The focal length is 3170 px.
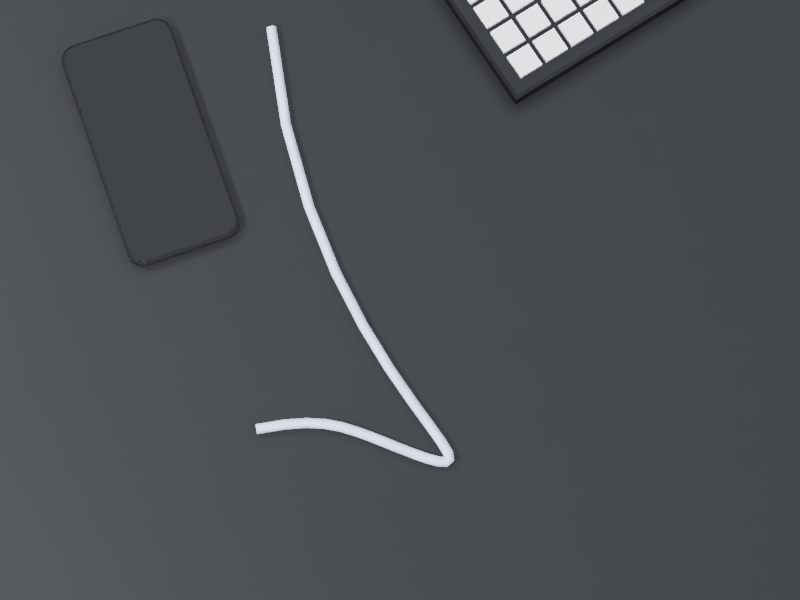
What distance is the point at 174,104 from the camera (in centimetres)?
196.3

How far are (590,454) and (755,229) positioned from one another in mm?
176

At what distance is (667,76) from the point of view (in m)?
1.979

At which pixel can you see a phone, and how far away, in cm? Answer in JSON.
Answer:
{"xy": [150, 142], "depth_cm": 195.7}

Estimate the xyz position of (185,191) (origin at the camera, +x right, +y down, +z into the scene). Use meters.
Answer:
(-0.132, -0.067, 1.950)

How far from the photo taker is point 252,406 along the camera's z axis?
1926mm

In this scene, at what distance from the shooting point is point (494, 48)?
1.968 metres

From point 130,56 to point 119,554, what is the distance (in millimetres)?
312

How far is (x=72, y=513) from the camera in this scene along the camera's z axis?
1909mm

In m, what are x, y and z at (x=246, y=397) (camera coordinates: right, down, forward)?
(-0.093, 0.059, 1.927)

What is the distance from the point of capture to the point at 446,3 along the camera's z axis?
78.23 inches

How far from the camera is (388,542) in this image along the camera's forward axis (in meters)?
1.906

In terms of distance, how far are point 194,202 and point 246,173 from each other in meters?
0.039

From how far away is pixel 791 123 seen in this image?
1.973m

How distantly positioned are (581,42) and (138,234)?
29.9 centimetres
